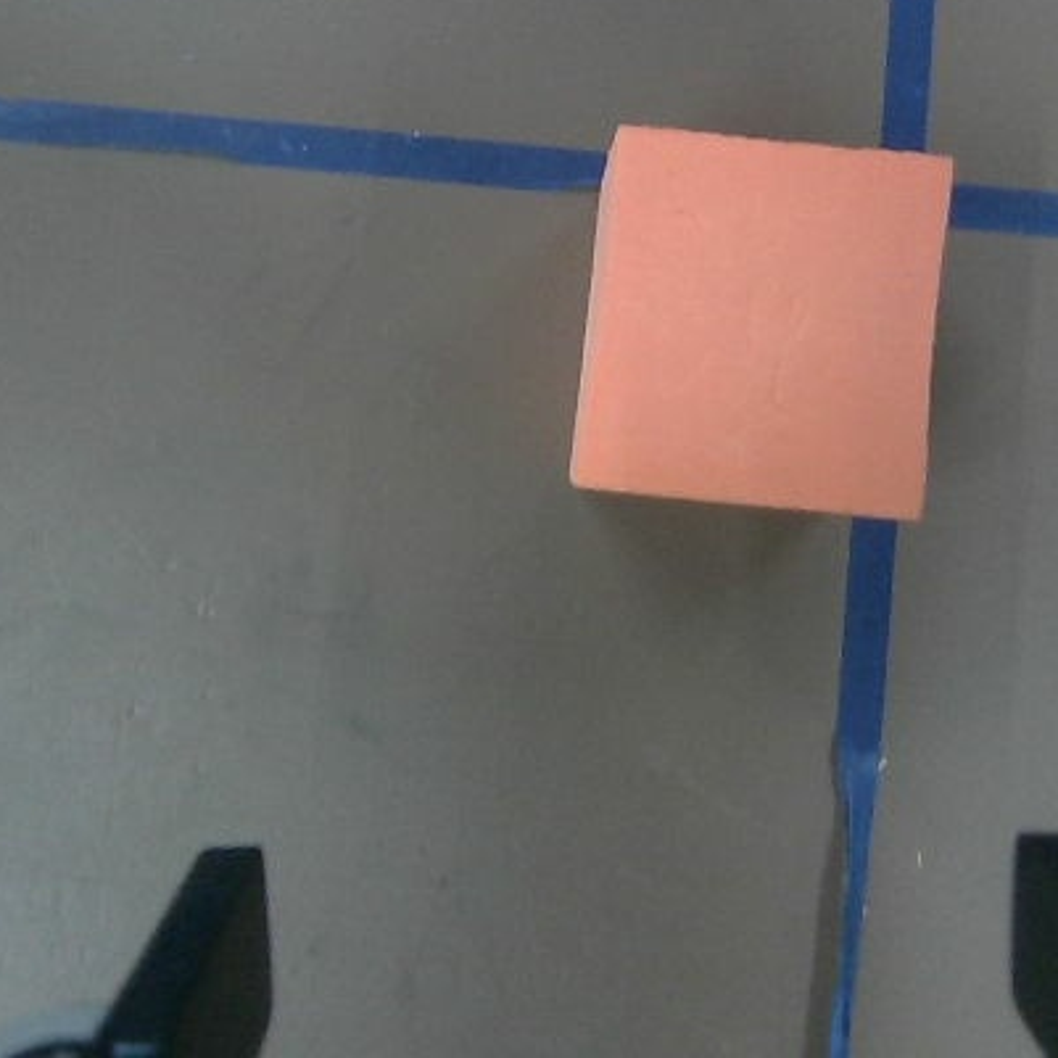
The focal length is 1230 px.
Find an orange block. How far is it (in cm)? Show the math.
Location: (766, 273)
Edges: (745, 502), (780, 144)
Size in the image = sqrt((780 - 745)**2 + (502 - 144)**2) = 360 px
Actual size ~ 6.2 cm
Distance = focal length * actual size / size in the image = 1230 * 6.2 / 360 = 21.2 cm
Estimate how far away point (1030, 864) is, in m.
0.140
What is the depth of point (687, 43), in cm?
27.0
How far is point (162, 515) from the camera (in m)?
0.266
